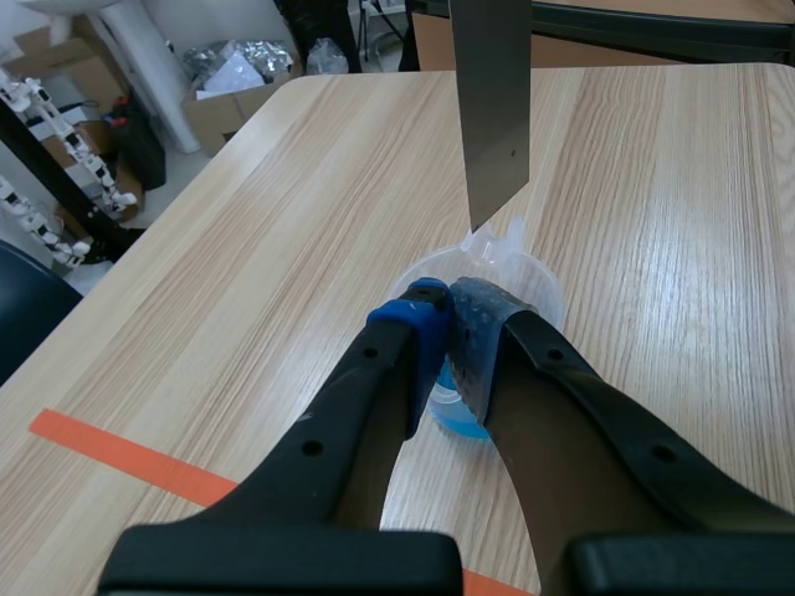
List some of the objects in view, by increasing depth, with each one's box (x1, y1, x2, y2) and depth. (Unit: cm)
orange tape strip: [30, 410, 528, 596]; 31.3 cm
blue chair: [0, 241, 82, 385]; 52.7 cm
cardboard box: [411, 12, 679, 71]; 91.0 cm
cardboard box: [14, 15, 127, 87]; 188.6 cm
cardboard box: [2, 38, 128, 113]; 192.3 cm
cardboard box: [55, 156, 145, 238]; 197.5 cm
cardboard box: [183, 61, 301, 156]; 208.0 cm
clear plastic bag: [307, 37, 349, 74]; 217.0 cm

